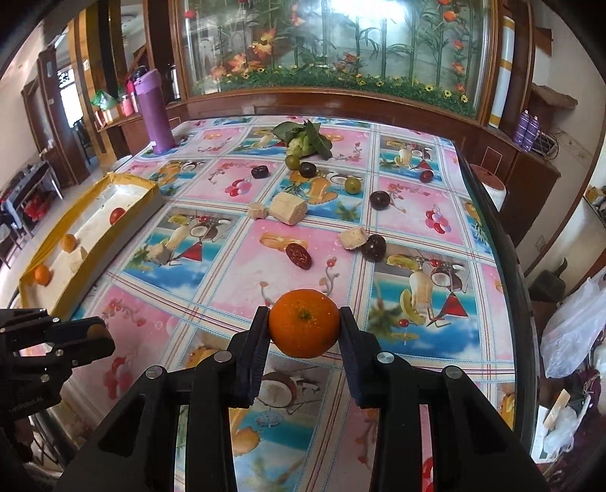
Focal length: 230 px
- Grasp planning: width of the orange at column 303, row 318? Tell me briefly.
- I'd say 33 mm.
- Compute the depth of the orange at column 303, row 318 in camera coordinates. Tell me briefly.
- Close to 101 mm.
